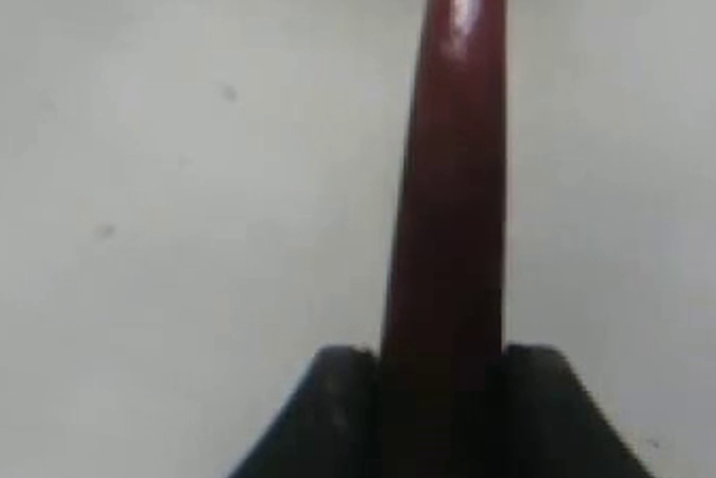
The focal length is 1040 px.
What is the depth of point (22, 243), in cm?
20.6
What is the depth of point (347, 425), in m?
0.095
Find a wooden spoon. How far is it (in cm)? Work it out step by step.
Location: (442, 309)
Endpoints: (406, 143), (503, 150)
Apparent size = √((503 − 406)² + (150 − 143)²) = 97 px
True size ≈ 1.0 cm
Depth = focal length × true size / apparent size = 1040 × 1.0 / 97 = 10.7 cm
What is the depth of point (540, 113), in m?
0.268
